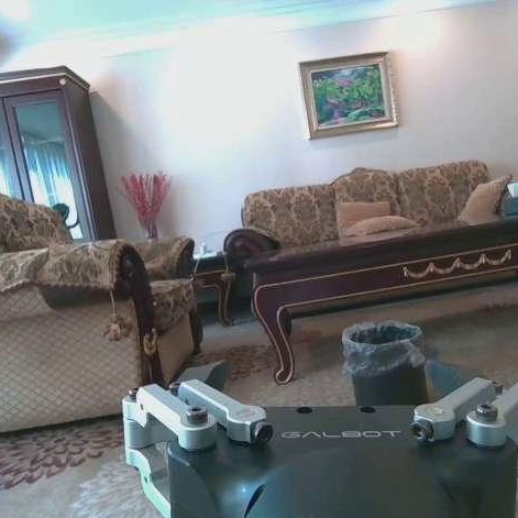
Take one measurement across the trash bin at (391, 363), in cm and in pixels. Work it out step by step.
Real size ~ 22.7 cm
Edge pixels: (345, 366), (425, 361)
Size in the image = sqrt((425 - 345)**2 + (366 - 361)**2) = 80 px
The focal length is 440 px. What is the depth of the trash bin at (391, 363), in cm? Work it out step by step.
Distance from the camera = focal length * real size / size in the image = 440 * 22.7 / 80 = 124.8 cm
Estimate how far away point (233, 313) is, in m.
3.508
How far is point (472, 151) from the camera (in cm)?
389.8
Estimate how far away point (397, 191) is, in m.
3.616
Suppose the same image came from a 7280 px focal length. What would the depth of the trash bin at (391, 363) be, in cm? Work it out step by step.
Distance from the camera = focal length * real size / size in the image = 7280 * 22.7 / 80 = 2065.7 cm
